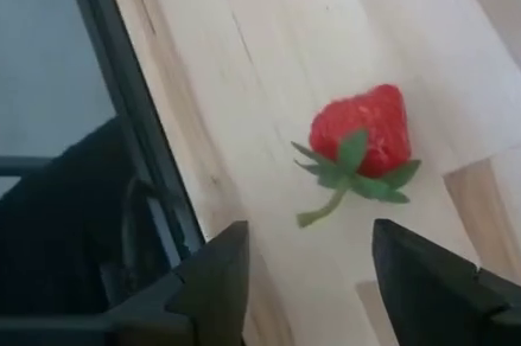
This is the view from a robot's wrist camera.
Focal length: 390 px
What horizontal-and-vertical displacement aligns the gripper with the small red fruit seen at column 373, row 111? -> 2.0 centimeters right / 3.0 centimeters up
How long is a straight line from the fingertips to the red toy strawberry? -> 3.7 centimeters
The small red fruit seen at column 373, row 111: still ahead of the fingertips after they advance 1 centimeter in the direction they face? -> Yes
